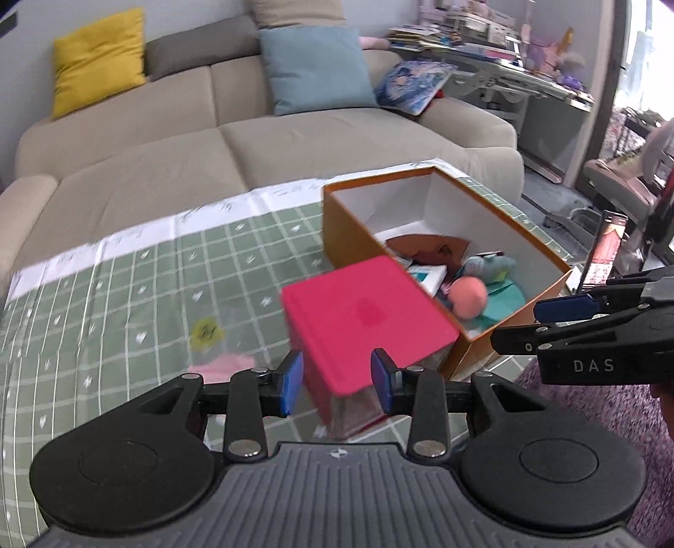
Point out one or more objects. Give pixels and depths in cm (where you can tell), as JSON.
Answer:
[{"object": "pink ball", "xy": [466, 296], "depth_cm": 34.9}, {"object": "purple rug", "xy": [619, 413]}, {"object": "open orange box", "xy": [349, 235], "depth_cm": 38.6}, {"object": "red lid", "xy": [366, 320], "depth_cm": 25.1}]

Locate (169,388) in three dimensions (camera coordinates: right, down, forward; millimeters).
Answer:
(-51, 33, 81)

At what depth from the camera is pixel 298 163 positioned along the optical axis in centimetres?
73.7

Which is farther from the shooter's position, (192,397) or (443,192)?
(443,192)

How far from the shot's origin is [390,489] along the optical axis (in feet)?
0.155

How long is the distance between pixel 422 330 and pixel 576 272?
16.98 inches

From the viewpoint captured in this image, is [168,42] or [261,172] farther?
[168,42]

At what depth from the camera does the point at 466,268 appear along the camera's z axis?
363 millimetres

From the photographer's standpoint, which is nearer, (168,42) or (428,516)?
(428,516)

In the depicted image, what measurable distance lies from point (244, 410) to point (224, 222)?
20.97 inches

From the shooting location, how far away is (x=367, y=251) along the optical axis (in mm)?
352

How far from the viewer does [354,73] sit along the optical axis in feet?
3.512

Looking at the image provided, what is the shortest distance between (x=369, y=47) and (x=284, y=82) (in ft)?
1.860

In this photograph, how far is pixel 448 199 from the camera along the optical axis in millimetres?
481

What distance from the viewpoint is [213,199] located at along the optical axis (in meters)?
0.623

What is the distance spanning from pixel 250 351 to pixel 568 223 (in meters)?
1.529

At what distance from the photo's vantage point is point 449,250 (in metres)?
0.447

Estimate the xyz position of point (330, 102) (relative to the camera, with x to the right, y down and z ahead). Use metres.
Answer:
(-0.030, -0.679, 1.059)
